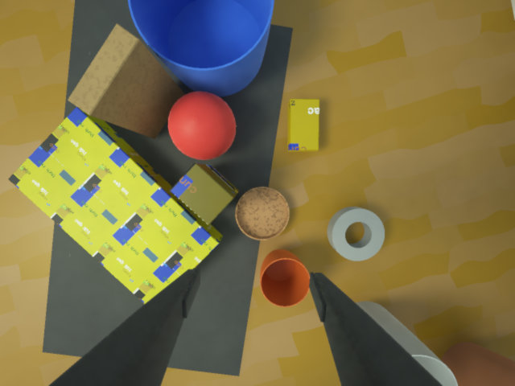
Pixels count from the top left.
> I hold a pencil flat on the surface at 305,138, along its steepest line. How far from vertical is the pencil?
90°
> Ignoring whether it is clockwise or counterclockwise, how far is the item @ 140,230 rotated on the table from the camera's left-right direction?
45°
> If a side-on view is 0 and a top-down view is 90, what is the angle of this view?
85°
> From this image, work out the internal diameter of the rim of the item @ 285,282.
5.1 centimeters
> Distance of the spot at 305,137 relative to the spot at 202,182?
13.6 centimeters
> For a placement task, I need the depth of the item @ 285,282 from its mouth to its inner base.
4.9 centimeters
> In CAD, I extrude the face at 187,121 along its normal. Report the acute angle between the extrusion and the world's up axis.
12°
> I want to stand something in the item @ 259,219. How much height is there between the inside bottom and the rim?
0.9 centimeters
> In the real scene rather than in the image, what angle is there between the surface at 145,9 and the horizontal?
88°
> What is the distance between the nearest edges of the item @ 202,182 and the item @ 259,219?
0.7 centimeters
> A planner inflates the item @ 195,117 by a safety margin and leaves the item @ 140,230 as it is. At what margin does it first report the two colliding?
4.3 centimeters
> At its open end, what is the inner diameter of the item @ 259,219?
6.2 centimeters
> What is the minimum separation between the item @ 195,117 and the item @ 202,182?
0.5 centimeters
